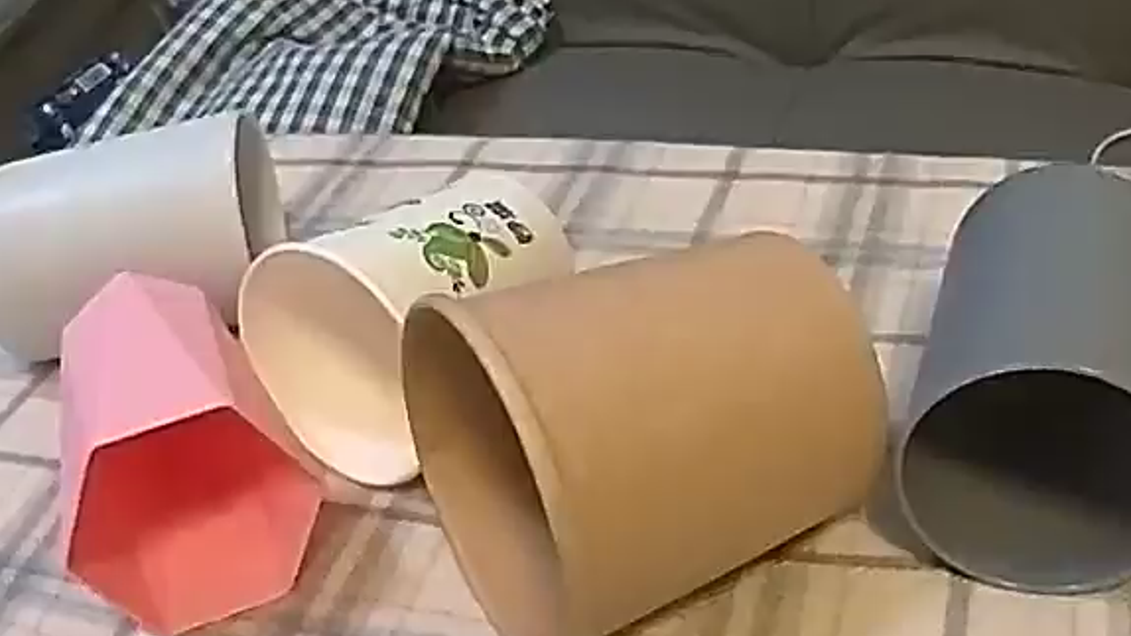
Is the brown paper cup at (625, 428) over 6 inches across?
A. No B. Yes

A. No

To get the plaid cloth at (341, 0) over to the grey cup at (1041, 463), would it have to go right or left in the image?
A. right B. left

A. right

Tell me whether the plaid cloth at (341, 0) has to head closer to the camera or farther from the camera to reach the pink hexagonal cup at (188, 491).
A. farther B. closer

B. closer

